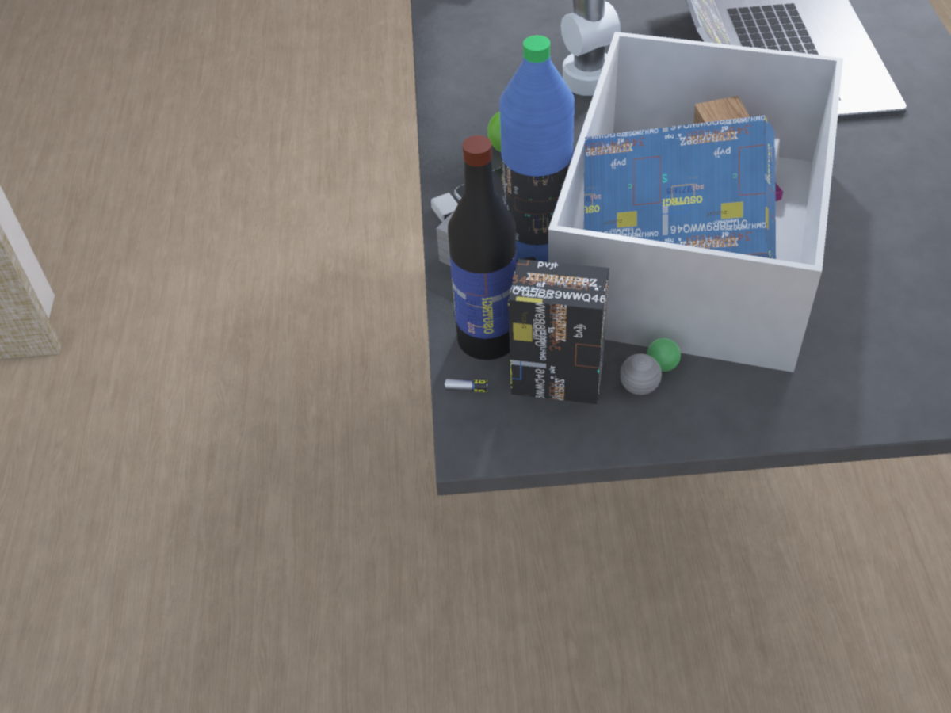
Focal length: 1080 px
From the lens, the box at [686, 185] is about 1.26 m away.
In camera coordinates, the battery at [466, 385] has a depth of 1.29 m.
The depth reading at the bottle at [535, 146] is 1.27 m.
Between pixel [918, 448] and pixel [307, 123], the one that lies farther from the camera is pixel [307, 123].
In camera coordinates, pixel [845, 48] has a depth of 1.69 m.
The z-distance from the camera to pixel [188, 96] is 3.08 m.
